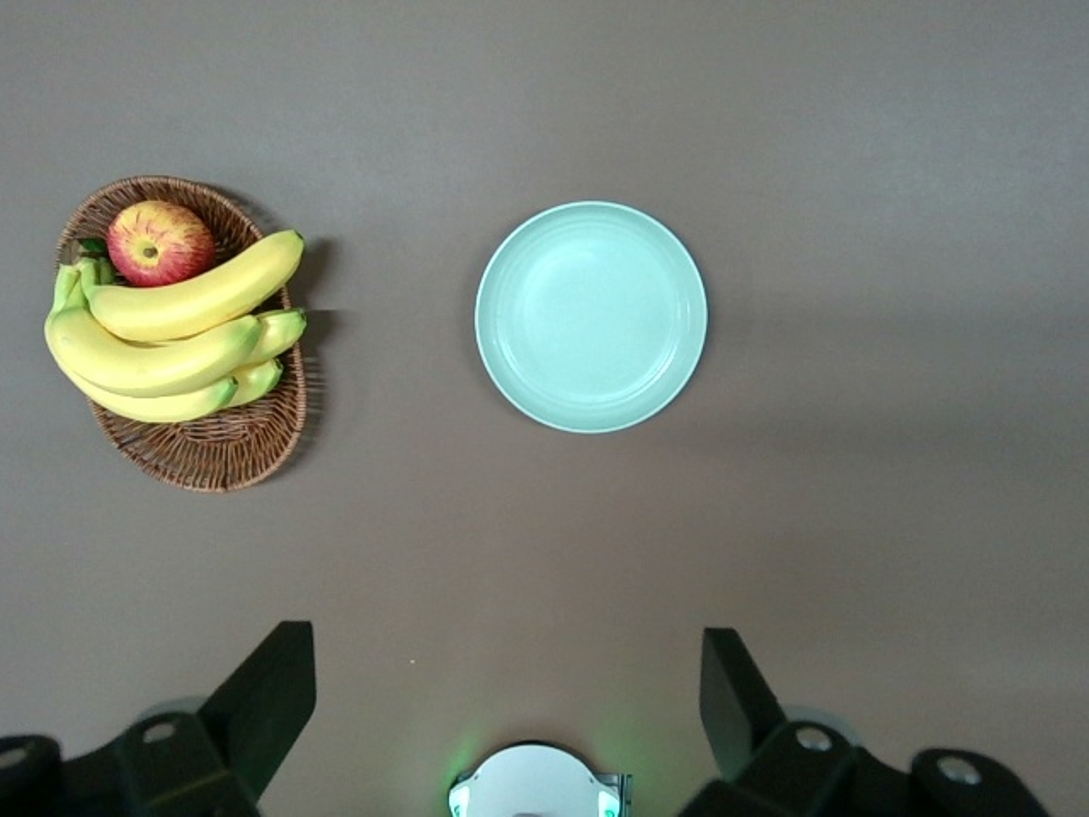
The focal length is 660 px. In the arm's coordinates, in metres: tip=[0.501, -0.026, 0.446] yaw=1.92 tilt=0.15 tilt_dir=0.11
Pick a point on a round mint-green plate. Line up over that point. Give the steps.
Round mint-green plate: at (591, 302)
Where the gripper would land: (555, 371)
Gap right in the image: about 0.033 m
Gap up in the image: about 0.062 m
Image right, in the arm's axes = (cos(yaw), sin(yaw)) = (cos(1.92), sin(1.92)) = (-0.342, 0.940)
Image up, in the arm's axes = (-sin(yaw), cos(yaw)) = (-0.940, -0.342)
Move = gap right * image right + gap up * image up = 0.033 * (-0.342, 0.940) + 0.062 * (-0.940, -0.342) = (-0.070, 0.010) m
Target = tip + move = (0.501, -0.026) + (-0.070, 0.010) = (0.431, -0.016) m
Length of the move = sqrt((-0.070)^2 + 0.010^2) = 0.071 m
Lined up already (within 0.02 m)? 0.071 >= 0.02, so no
